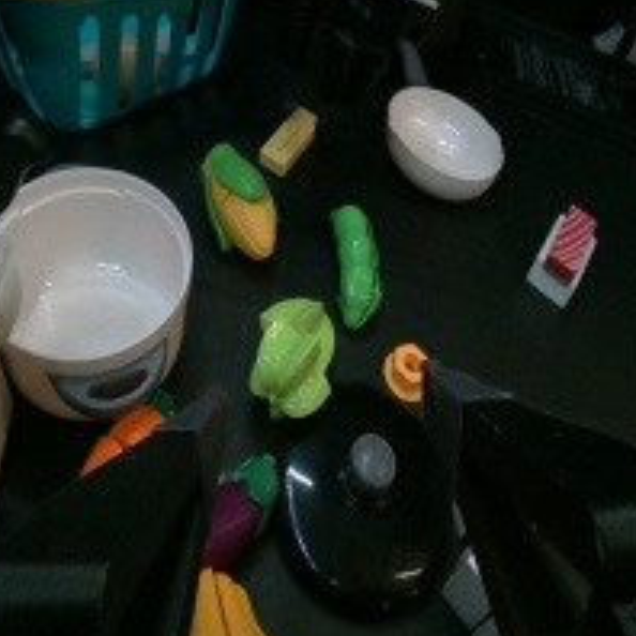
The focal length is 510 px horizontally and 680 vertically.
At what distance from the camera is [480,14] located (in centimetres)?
70.2

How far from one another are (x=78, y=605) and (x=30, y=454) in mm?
257

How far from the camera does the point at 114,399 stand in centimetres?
26.1

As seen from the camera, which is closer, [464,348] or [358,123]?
[464,348]

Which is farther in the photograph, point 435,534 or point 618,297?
point 618,297

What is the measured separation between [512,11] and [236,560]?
0.699m

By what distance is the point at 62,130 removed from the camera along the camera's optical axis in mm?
422

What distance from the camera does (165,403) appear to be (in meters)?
0.293

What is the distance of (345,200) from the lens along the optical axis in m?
0.464

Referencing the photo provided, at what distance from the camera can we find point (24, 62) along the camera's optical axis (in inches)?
14.72

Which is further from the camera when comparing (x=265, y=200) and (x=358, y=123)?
(x=358, y=123)

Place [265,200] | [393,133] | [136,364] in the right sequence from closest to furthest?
[136,364] < [265,200] < [393,133]

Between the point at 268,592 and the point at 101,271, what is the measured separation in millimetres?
204

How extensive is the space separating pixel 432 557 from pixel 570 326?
0.782ft

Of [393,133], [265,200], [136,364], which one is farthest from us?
[393,133]

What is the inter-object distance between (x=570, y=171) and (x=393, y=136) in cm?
22.5

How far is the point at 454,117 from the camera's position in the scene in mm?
538

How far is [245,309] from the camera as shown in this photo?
0.376m

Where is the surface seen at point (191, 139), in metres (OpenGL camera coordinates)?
(-0.117, 0.123, -0.462)

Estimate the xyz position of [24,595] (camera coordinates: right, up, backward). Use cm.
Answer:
(-4.1, -2.9, -6.9)

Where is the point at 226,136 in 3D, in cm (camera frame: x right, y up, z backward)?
(-8.7, 12.9, -47.6)

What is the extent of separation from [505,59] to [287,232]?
418mm

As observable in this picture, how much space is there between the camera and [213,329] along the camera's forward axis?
0.360m
